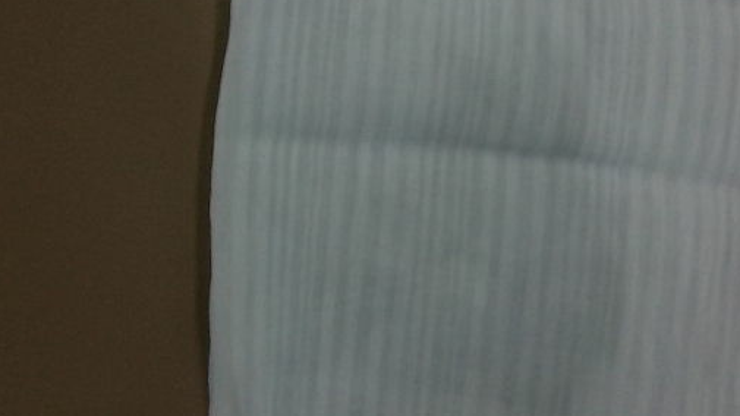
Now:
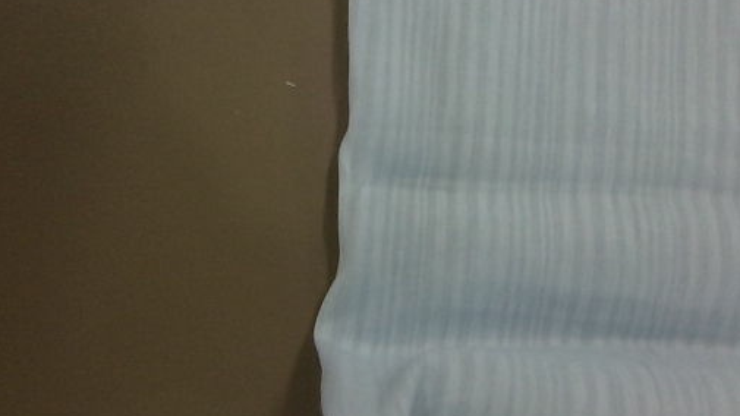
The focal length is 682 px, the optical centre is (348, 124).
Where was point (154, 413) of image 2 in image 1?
[0, 195]
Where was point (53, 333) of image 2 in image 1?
out of view
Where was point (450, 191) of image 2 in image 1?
out of view
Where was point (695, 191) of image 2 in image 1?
out of view
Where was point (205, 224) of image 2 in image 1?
out of view
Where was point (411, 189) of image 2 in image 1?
out of view
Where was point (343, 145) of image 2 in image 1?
out of view
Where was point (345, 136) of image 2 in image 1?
out of view
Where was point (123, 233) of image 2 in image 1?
out of view
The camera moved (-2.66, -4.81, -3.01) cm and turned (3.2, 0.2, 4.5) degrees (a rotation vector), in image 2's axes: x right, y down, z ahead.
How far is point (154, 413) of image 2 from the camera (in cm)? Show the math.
In image 1: (0, 195)
Lens distortion: small
Corrected for the turn = (0, 195) rotated by (-3.2, -0.2, -4.5) degrees = (2, 261)
Disparity in x = 2 − 154 = -152 px
Pixels from centre = 2 − 348 = -346 px
Depth = (focal length × move right − pixels from centre × move ahead) / disparity = (682 × (-2.66) − (-346) × (-3.01)) / (-152) = (-1814.12 − 1041.46) / (-152) = -2855.58 / (-152) = 18.8 cm
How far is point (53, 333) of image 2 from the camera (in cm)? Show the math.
In image 1: out of view, so can't triangulate
Depth ≈ 19.0 cm
